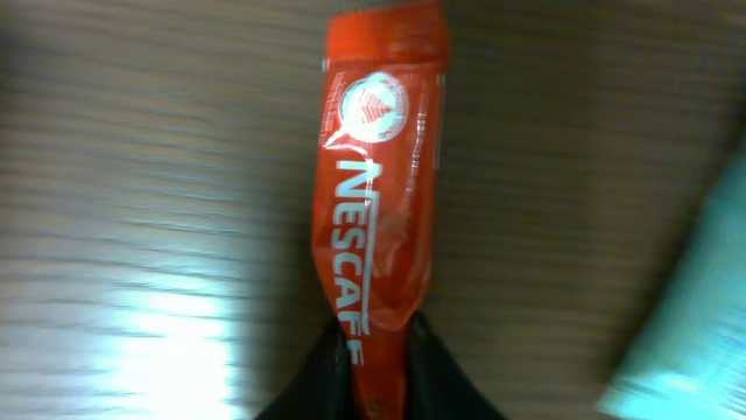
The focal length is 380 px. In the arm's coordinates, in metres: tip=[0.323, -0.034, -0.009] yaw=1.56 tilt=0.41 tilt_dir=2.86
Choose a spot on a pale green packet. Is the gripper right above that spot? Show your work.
Pale green packet: pixel (680, 380)
Going straight down, the gripper lands at: (368, 347)
Gap right in the picture ≈ 0.080 m
Gap up in the picture ≈ -0.009 m
Picture right, in the arm's axes = (cos(yaw), sin(yaw)) = (cos(1.56), sin(1.56)) = (0.011, 1.000)
Picture up, in the arm's axes = (-sin(yaw), cos(yaw)) = (-1.000, 0.011)
Move = gap right * picture right + gap up * picture up = 0.080 * (0.011, 1.000) + (-0.009) * (-1.000, 0.011) = (0.010, 0.080) m
Goal = tip + move = (0.323, -0.034) + (0.010, 0.080) = (0.333, 0.046) m
Distance to move = sqrt(0.010^2 + 0.080^2) = 0.081 m
Lined up (within 0.02 m)? 0.081 >= 0.02, so no
